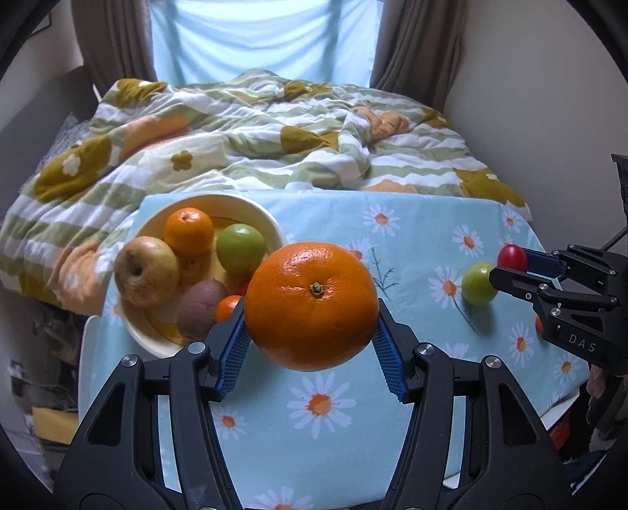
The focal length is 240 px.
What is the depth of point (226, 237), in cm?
22.1
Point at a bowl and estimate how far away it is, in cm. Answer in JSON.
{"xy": [255, 208], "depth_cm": 26.9}
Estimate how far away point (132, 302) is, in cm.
18.0
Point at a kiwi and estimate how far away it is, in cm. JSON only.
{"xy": [202, 306], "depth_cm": 19.3}
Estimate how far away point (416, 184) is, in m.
0.602
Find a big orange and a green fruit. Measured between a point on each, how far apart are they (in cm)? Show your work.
Big orange: pixel (312, 306), depth ~ 8.1 cm
Green fruit: pixel (240, 249), depth ~ 22.0 cm
Gap in the image plane ~ 6.8 cm
Depth gap = 22.0 - 8.1 = 13.9 cm
Total distance = sqrt(gap in the image plane**2 + depth gap**2) = sqrt(6.8**2 + 13.9**2) = 15.5 cm
